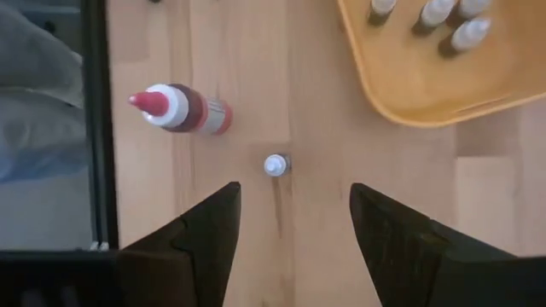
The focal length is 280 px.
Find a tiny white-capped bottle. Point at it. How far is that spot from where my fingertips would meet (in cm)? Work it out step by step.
Where the fingertips would meet: at (298, 199), depth ~ 10.9 cm
Tiny white-capped bottle: at (276, 165), depth ~ 22.3 cm
Forward = object depth - fingertip depth = 22.3 - 10.9 = 11.4 cm
Right of the fingertips ~ -0.7 cm
Down from the fingertips ~ -0.8 cm
Distance = sqrt(forward**2 + right**2 + down**2) = sqrt(11.4**2 + (-0.7)**2 + (-0.8)**2) = 11.4 cm
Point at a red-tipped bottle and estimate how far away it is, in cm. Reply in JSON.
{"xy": [184, 108], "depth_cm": 18.4}
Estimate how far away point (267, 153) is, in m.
0.262
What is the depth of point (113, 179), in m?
0.296
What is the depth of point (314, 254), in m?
0.258
